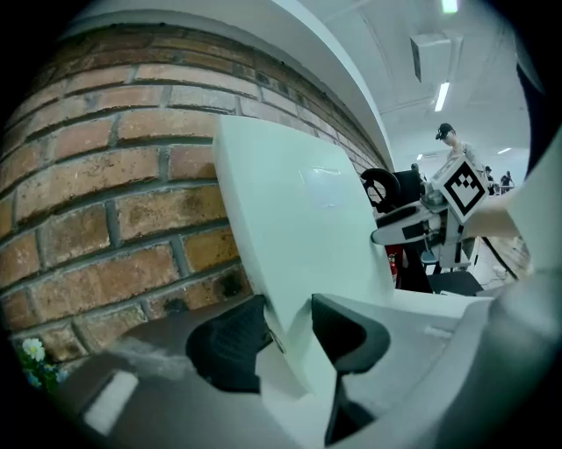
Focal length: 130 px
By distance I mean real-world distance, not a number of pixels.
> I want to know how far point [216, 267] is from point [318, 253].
About 130 mm
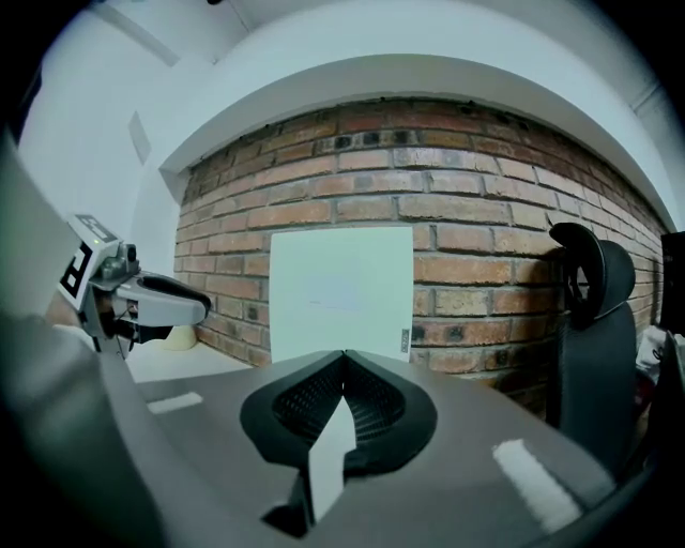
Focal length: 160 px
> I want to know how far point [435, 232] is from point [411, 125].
About 263 mm
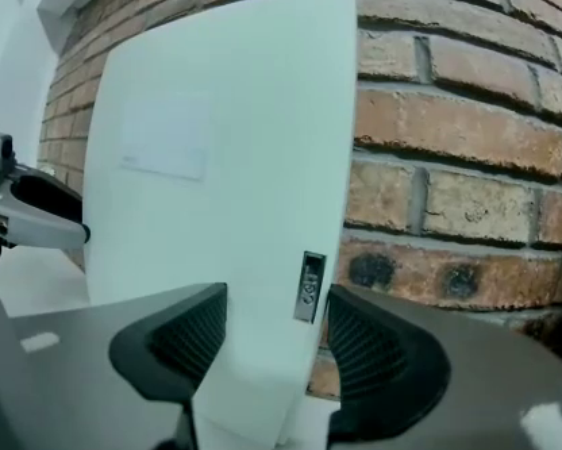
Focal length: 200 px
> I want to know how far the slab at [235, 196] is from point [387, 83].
About 145 mm
